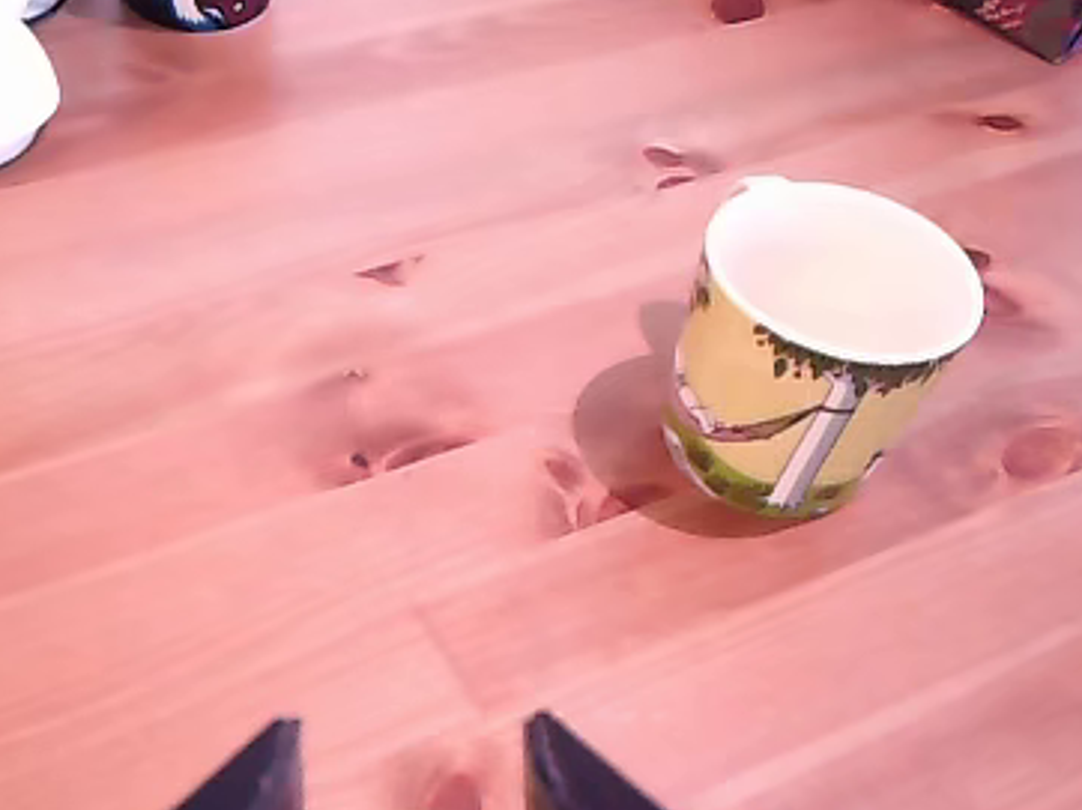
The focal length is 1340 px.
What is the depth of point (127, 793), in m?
0.366
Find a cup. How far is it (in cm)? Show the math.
Location: (832, 300)
Edges: (781, 516), (866, 192)
Span in the image = sqrt((866 - 781)**2 + (516 - 192)**2) = 335 px
Real span ~ 10.8 cm
Distance = focal length * real span / span in the image = 1340 * 10.8 / 335 = 43.2 cm
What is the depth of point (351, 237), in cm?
52.5
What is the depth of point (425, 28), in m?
0.624
